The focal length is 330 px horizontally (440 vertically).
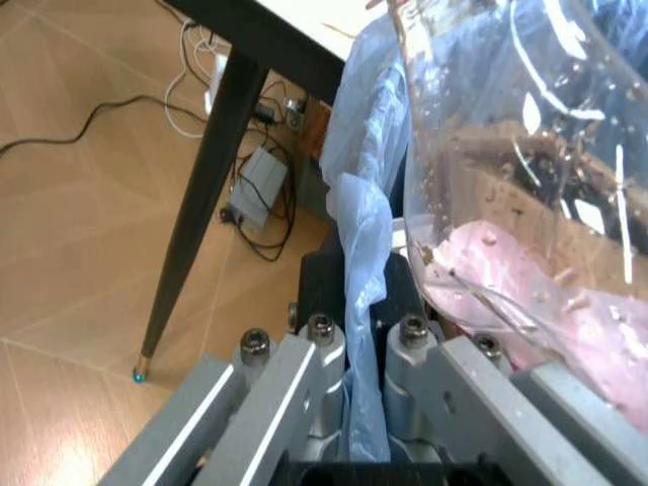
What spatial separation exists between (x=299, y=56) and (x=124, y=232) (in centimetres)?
83.3

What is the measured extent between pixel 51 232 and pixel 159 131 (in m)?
0.413

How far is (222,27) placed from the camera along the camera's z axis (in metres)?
0.283

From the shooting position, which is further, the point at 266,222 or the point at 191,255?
the point at 266,222

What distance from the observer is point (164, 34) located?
1.326 metres

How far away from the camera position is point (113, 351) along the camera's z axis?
78.6 cm

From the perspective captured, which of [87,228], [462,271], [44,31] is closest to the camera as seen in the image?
[462,271]

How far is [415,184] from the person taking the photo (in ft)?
0.442

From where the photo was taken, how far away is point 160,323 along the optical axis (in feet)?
2.113

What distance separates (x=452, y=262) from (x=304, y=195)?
1136 millimetres

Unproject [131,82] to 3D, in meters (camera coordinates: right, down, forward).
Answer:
(-0.673, -0.438, 1.150)

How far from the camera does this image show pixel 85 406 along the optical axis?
2.355ft

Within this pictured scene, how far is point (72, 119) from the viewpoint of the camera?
992mm

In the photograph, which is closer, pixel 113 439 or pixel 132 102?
pixel 113 439

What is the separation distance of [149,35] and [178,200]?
24.17 inches

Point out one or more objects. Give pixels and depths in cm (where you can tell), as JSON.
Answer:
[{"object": "bag", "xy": [365, 304]}, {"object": "black table leg", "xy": [203, 192], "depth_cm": 47.0}]

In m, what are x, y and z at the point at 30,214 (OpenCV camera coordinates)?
(-0.744, -0.065, 0.833)

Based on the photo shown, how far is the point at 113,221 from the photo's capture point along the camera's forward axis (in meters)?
0.921
